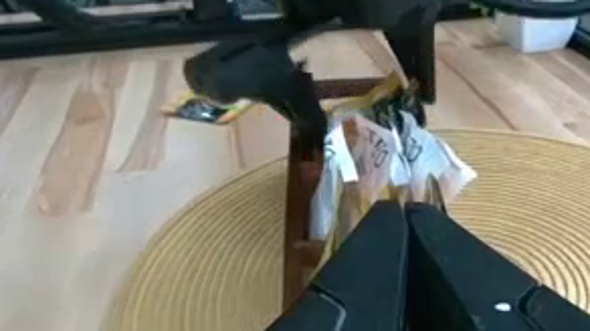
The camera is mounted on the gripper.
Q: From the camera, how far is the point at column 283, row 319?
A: 6.8 cm
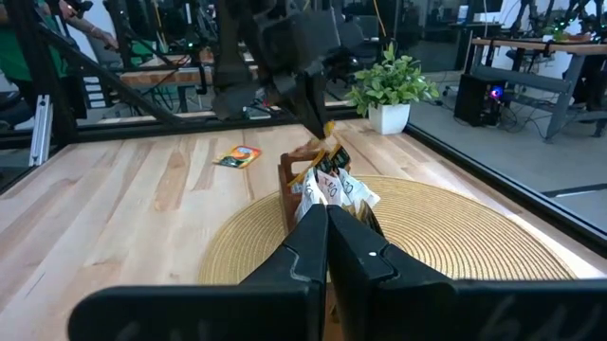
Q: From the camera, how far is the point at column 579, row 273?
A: 29.0 cm
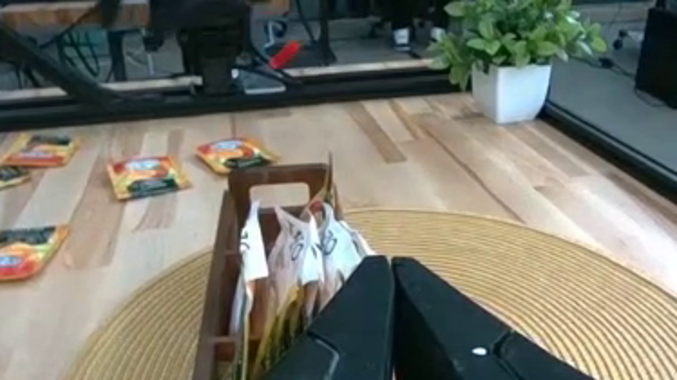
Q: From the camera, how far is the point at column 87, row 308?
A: 37.5 cm
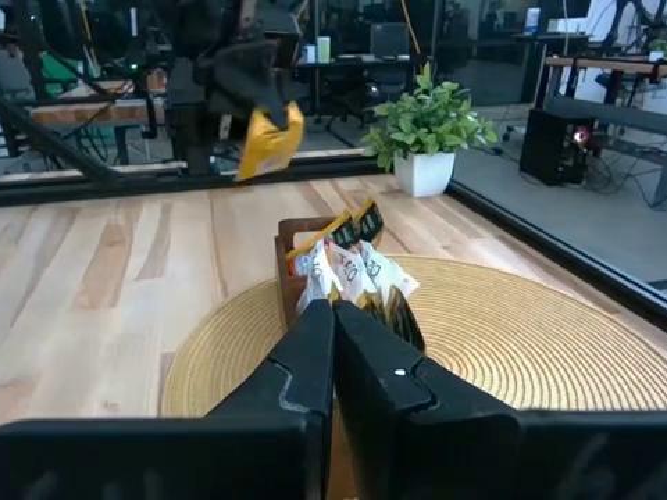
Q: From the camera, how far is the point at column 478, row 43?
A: 394.2 cm
